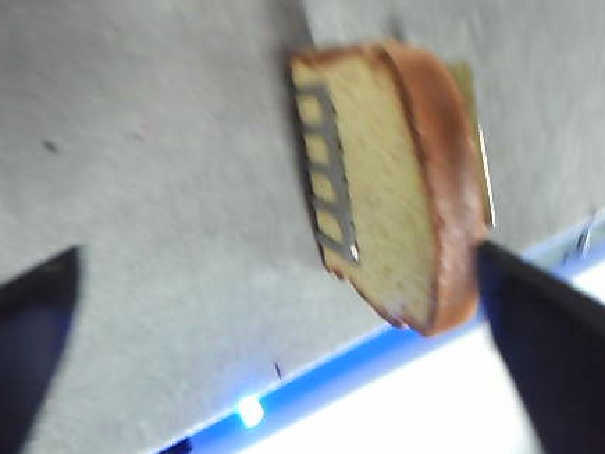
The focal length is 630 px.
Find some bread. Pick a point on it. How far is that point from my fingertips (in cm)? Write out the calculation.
Where the fingertips would meet: at (280, 263), depth ≈ 13.3 cm
Bread: at (388, 184), depth ≈ 24.0 cm
Forward = object depth − fingertip depth = 24.0 − 13.3 = 10.7 cm
Right of the fingertips ≈ 4.1 cm
Down from the fingertips ≈ -0.8 cm
Total distance = √(forward² + right² + down²) = √(10.7² + 4.1² + (-0.8)²) = 11.5 cm
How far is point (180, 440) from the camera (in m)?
0.304
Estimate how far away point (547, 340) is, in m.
0.104
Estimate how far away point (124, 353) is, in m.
0.294
